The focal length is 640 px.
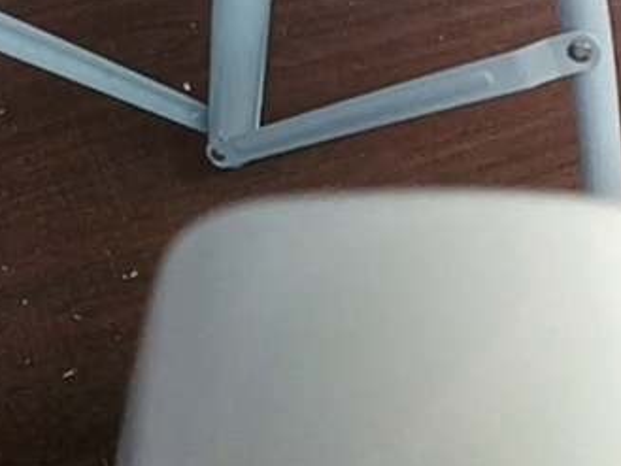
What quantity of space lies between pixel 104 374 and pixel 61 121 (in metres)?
0.13

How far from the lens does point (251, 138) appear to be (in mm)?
231

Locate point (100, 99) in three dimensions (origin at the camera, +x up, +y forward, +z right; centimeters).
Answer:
(6.7, 30.3, -10.5)

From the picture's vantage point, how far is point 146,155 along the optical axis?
11.23 inches

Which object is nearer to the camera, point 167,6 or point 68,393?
point 68,393

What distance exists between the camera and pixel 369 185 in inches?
11.52

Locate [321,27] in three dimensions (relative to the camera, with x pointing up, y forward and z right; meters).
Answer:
(0.121, 0.361, 0.007)

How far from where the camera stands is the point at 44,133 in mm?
285

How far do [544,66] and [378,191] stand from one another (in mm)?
142

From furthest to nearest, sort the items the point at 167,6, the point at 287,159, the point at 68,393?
the point at 167,6 > the point at 287,159 > the point at 68,393

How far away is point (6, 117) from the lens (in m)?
0.29

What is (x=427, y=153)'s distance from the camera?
311 millimetres

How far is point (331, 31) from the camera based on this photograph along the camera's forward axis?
1.182 feet

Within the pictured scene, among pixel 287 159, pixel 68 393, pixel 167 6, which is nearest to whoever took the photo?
pixel 68 393

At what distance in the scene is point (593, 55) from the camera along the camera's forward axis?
0.485ft

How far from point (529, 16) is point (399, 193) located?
206 millimetres

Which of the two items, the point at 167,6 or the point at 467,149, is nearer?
the point at 467,149

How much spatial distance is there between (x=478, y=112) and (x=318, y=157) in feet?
0.33

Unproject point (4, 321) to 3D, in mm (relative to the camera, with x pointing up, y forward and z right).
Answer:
(-35, 227, -119)

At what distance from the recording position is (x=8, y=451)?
0.20 meters

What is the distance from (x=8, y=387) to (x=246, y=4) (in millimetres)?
160

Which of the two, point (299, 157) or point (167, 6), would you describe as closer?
point (299, 157)

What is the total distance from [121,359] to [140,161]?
9.8 cm
